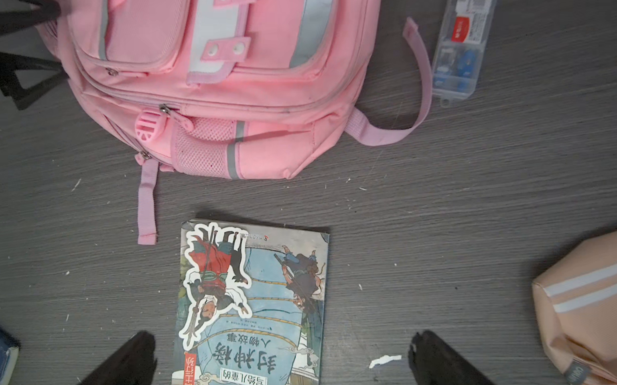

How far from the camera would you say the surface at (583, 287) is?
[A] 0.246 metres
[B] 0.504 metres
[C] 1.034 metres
[A]
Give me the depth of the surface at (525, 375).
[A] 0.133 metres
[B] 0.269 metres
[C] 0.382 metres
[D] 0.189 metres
[B]
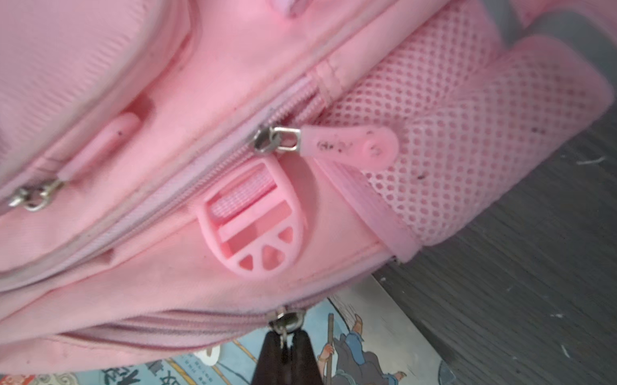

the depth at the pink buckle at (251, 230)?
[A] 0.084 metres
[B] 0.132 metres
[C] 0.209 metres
[A]
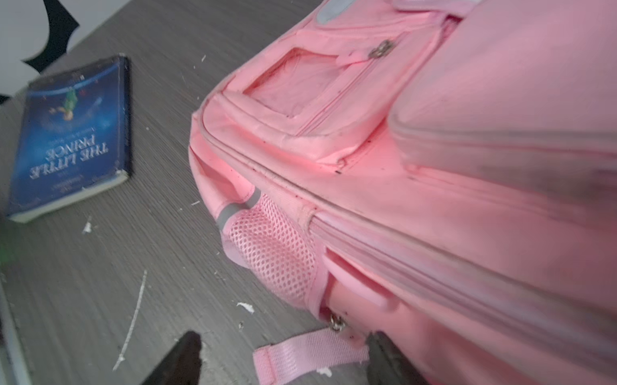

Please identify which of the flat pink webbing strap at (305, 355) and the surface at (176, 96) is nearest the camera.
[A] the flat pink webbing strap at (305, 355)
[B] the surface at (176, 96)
[A]
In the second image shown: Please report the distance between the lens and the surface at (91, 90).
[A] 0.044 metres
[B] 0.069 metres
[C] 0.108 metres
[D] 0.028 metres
[B]
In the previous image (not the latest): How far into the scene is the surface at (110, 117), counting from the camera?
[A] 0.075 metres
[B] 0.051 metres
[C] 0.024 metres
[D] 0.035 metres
[A]
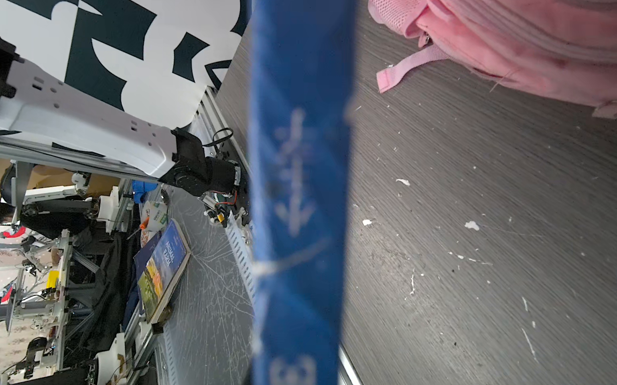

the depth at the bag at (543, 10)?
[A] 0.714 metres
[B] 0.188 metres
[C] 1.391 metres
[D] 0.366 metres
[B]
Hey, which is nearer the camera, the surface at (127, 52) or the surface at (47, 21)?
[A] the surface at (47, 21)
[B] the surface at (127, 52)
[A]
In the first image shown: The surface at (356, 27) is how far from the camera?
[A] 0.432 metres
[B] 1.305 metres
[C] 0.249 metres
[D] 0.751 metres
[C]
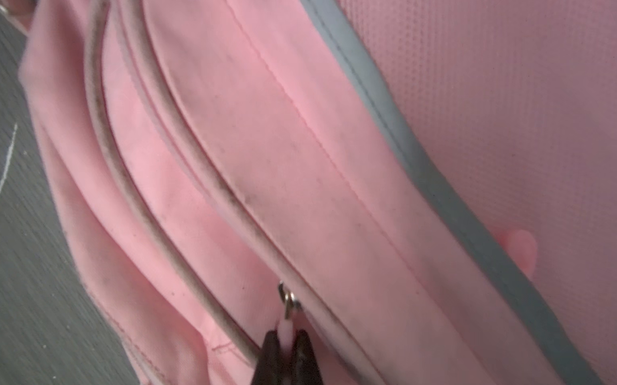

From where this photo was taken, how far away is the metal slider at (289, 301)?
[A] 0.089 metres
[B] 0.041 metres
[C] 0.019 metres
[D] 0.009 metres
[A]
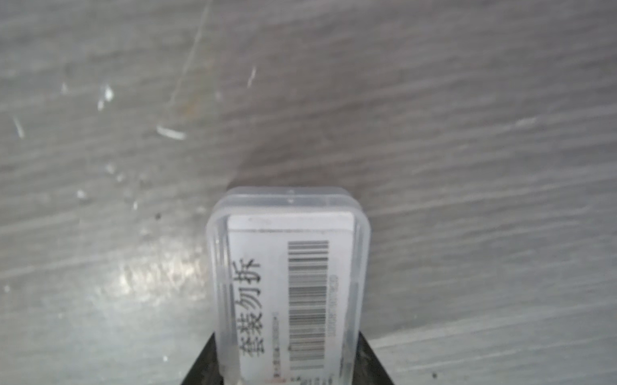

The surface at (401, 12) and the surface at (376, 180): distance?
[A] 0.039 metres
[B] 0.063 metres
[A]
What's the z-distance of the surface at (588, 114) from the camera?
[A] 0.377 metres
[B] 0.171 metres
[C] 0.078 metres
[C]
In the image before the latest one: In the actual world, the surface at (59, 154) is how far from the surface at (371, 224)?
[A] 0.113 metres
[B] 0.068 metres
[A]
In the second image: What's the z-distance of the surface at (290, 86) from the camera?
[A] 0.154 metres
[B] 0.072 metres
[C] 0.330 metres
[B]
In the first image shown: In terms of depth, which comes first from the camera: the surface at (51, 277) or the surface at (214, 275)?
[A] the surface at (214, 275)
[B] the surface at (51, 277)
[A]
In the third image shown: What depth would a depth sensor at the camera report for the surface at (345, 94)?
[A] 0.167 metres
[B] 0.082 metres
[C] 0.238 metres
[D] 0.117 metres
[A]
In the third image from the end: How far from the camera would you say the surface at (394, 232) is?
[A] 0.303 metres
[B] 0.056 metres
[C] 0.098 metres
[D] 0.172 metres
[A]
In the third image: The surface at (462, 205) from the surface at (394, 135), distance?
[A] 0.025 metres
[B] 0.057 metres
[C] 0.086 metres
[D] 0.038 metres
[D]
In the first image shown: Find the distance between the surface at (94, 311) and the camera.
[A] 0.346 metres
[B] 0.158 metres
[A]
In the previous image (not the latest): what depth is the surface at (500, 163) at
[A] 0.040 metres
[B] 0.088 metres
[B]
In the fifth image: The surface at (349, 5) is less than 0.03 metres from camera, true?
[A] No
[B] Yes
[A]
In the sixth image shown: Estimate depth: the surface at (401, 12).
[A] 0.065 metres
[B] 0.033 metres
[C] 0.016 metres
[A]
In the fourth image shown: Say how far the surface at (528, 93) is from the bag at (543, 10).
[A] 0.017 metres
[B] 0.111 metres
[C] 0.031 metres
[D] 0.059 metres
[D]
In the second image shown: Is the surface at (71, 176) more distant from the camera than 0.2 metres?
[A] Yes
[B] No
[B]
